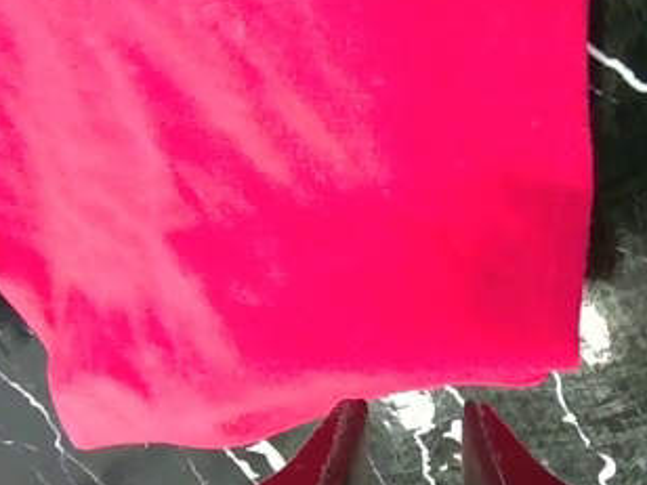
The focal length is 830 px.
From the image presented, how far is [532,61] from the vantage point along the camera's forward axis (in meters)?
0.155

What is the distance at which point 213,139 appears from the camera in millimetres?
196

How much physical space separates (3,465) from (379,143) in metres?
0.215

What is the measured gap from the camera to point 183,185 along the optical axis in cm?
20.5

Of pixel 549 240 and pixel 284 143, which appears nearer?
pixel 549 240

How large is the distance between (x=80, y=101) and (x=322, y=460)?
0.131m

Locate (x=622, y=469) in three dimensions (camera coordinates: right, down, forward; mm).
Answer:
(72, 54, 187)

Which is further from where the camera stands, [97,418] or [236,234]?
[97,418]

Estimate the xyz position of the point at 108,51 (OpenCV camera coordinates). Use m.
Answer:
(-0.049, -0.043, 0.199)

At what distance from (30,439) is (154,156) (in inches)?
5.54

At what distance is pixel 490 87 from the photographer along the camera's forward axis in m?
0.160

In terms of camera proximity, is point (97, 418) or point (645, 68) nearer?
point (645, 68)

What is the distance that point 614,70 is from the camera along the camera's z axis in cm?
14.9

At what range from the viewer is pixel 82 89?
20.8 cm

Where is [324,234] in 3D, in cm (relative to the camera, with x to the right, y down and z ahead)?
(0.1, -0.2, 19.0)

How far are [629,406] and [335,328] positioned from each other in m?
0.069

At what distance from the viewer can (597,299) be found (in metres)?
0.171

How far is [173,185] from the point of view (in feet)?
0.679

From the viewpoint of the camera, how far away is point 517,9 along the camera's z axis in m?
0.153

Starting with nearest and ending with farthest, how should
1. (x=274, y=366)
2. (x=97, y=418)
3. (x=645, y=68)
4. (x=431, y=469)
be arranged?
(x=645, y=68), (x=274, y=366), (x=431, y=469), (x=97, y=418)

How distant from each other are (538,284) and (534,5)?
54 millimetres

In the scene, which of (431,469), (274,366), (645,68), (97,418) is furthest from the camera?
(97,418)

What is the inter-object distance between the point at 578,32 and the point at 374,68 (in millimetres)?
42
